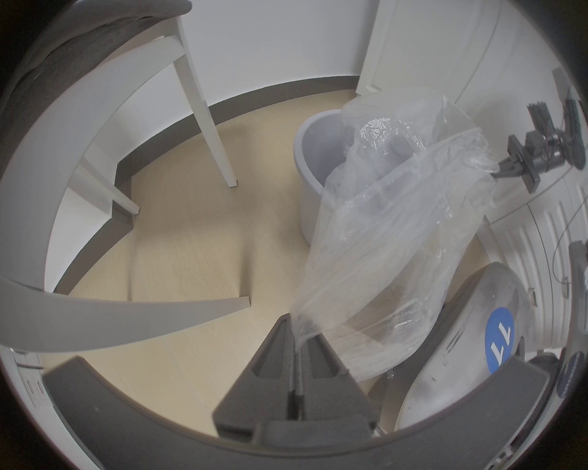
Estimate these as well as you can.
[request] Is the surface at <227, 326> or is the surface at <148, 236> the farther one from the camera?
[reply] The surface at <148, 236>.
[request] Estimate how far from the lens the surface at <290, 167> is. Use centimeters.
[reply] 47.2 centimeters.
[request] What distance is there between the surface at <332, 148> and the surface at <249, 286>? Use centimeters.
[reply] 34.3 centimeters.
